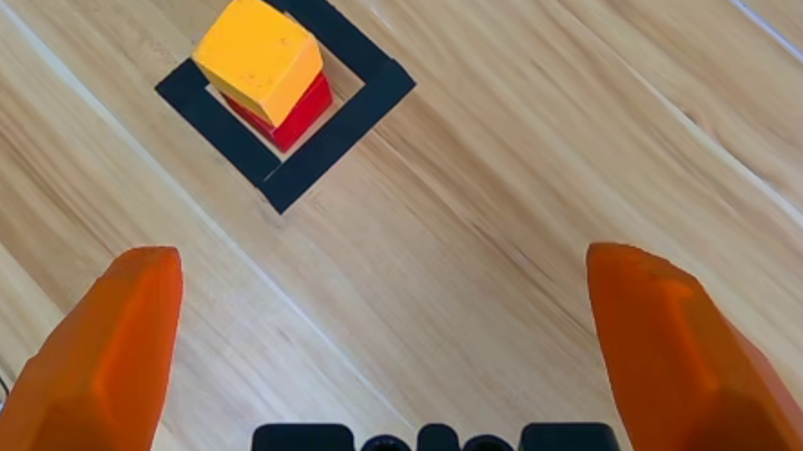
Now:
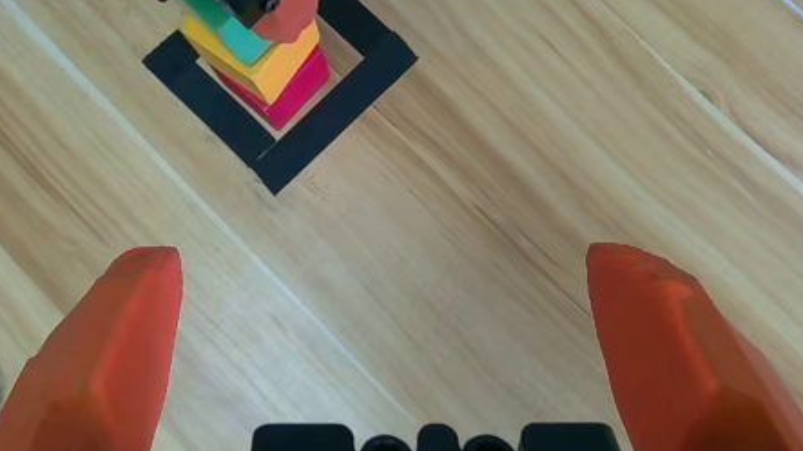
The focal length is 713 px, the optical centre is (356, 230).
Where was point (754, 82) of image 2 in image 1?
[736, 104]
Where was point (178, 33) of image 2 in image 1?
[189, 61]
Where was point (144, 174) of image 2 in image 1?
[156, 195]
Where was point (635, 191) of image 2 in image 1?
[624, 207]
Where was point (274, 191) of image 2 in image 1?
[280, 210]
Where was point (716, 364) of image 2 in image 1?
on the gripper
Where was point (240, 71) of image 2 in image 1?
[247, 95]
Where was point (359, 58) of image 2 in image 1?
[361, 84]
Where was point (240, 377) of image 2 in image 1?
[247, 388]
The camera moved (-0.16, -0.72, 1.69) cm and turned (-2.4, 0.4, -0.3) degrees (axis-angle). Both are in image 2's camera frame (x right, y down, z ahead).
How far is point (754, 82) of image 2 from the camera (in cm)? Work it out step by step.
In image 1: (736, 104)
Lens distortion: small
With the camera's turn undone = (736, 104) rotated by (2.4, -0.4, 0.3) degrees = (733, 75)
Shift in x = 733 − 754 = -21 px
Pixels from centre = 733 − 356 = 377 px
Depth = (focal length × move right − pixels from centre × move ahead) / shift = (713 × (-0.16) − 377 × 1.69) / (-21) = (-114.08 − 637.13) / (-21) = -751.21 / (-21) = 35.8 cm
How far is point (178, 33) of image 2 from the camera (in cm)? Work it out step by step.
In image 1: (189, 61)
Lens distortion: small
With the camera's turn undone = (189, 61) rotated by (2.4, -0.4, 0.3) degrees = (183, 28)
Shift in x = 183 − 178 = 5 px, too small to triangulate
Depth ≈ 37.4 cm
